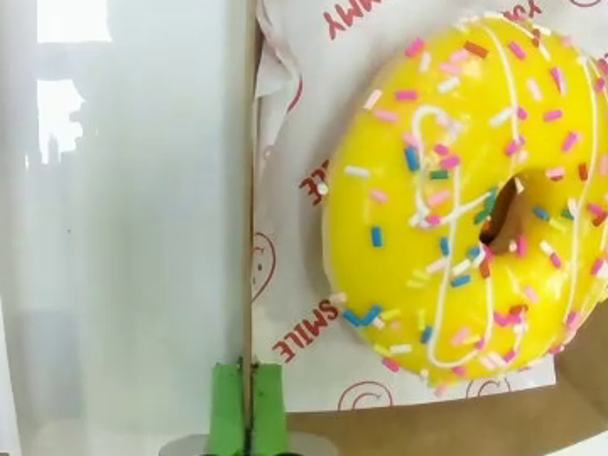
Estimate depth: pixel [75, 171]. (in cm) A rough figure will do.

Maybe 13 cm.

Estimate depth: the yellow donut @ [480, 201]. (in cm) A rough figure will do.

Maybe 13 cm.

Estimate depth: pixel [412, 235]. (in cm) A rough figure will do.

Maybe 12 cm.

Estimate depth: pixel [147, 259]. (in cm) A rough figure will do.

Maybe 14 cm.

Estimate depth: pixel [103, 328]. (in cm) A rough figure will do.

Maybe 14 cm.

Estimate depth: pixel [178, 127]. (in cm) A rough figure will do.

Maybe 13 cm.

